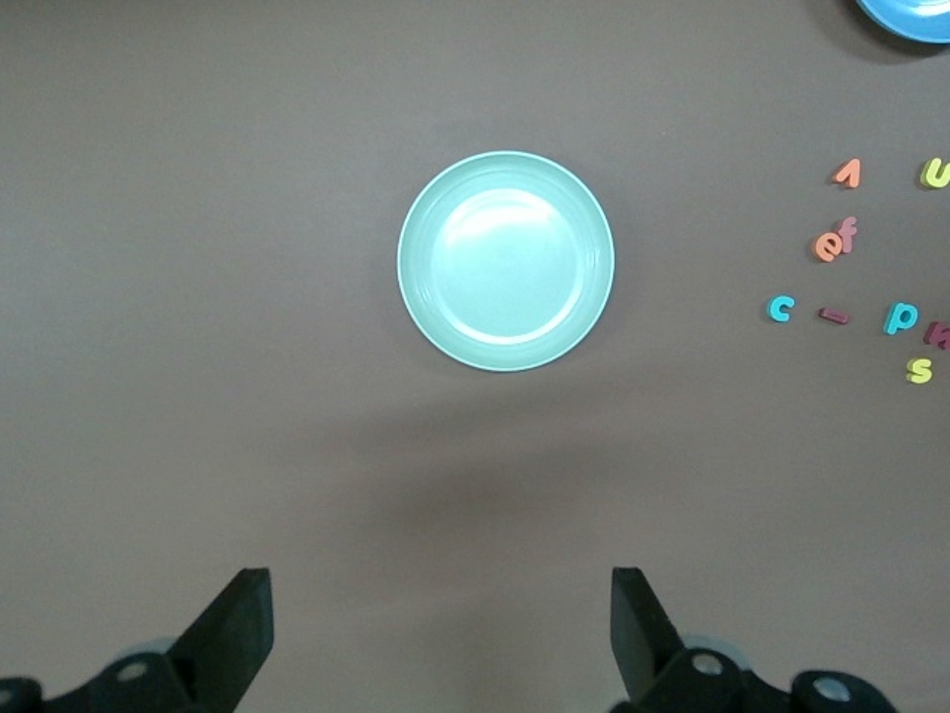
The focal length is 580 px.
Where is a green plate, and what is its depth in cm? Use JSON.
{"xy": [506, 244], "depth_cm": 53.7}
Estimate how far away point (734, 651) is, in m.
0.613
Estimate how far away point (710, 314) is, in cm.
55.7
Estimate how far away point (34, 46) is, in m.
0.510
